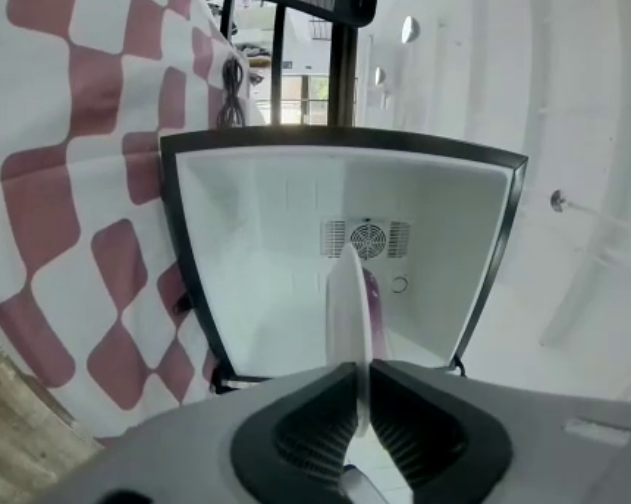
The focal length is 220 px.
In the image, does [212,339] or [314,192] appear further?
[314,192]

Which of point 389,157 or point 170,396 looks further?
point 170,396

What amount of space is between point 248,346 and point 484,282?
1.517ft

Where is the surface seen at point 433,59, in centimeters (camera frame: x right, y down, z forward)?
(218.9, -394.9, 322.6)

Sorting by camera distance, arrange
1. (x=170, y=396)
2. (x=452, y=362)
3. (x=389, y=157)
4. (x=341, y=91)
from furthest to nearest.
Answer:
(x=341, y=91)
(x=452, y=362)
(x=170, y=396)
(x=389, y=157)

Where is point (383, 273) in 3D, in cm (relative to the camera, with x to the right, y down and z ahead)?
(17.1, 5.4, 53.7)

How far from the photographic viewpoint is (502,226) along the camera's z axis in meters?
0.252

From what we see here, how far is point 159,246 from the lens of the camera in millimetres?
285

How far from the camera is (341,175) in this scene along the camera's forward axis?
17.50 inches

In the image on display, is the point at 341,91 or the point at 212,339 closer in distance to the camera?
the point at 212,339

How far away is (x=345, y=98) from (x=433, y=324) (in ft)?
2.167

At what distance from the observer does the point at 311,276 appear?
0.557m

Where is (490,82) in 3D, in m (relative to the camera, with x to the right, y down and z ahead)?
(2.752, -2.890, 2.433)

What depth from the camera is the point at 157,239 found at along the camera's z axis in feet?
0.927

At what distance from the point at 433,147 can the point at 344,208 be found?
0.268m

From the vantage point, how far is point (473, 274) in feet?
1.006

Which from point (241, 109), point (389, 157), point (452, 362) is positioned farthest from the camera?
point (241, 109)

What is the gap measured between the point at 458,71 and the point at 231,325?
5207 mm

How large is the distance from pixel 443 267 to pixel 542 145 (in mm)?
3438

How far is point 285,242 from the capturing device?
0.523 metres

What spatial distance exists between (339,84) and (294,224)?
1.483 ft

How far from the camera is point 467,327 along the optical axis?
331mm

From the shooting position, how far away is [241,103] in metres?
0.467
